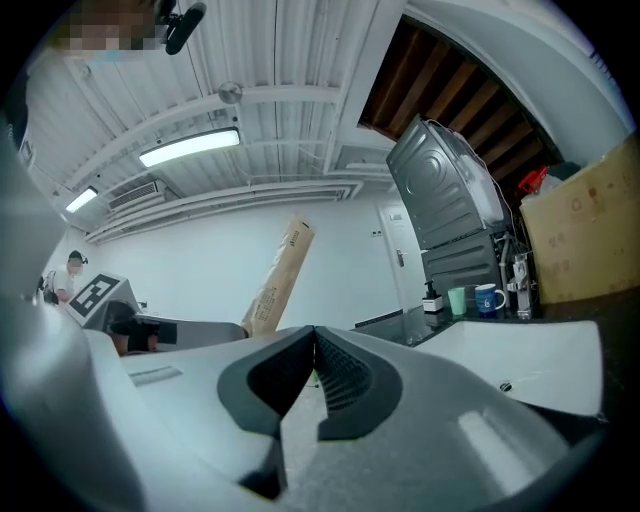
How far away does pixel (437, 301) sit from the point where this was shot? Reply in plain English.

Pixel (437, 301) lies at roughly 0.53 m from the camera.

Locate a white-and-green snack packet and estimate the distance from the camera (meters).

No white-and-green snack packet in view, so I can't say.

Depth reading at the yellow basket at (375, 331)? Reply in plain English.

I don't see any yellow basket in this image.

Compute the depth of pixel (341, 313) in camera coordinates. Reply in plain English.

The camera sees pixel (341, 313) at a depth of 2.17 m.

